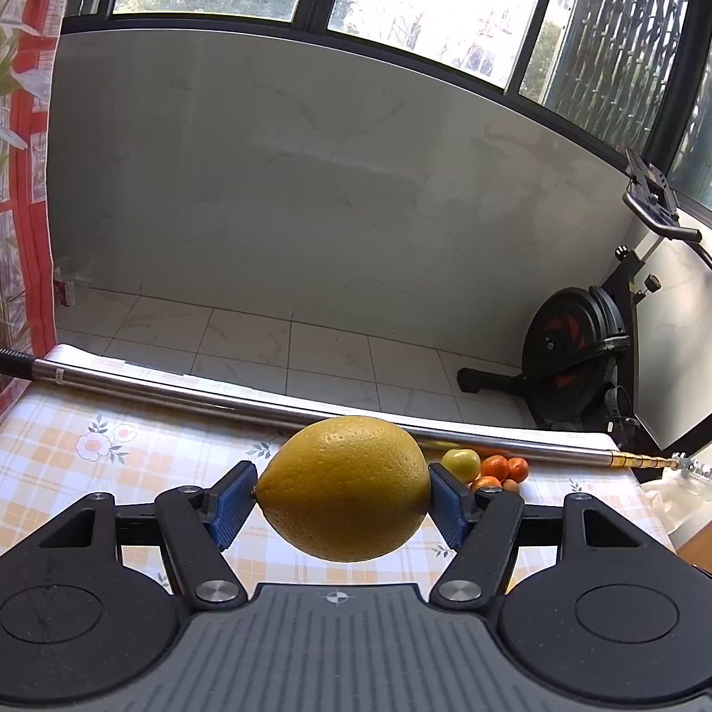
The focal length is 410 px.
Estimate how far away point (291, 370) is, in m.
1.330
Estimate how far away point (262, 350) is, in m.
1.369
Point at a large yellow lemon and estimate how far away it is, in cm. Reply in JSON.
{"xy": [344, 487], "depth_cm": 12.0}
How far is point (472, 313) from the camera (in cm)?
153.7
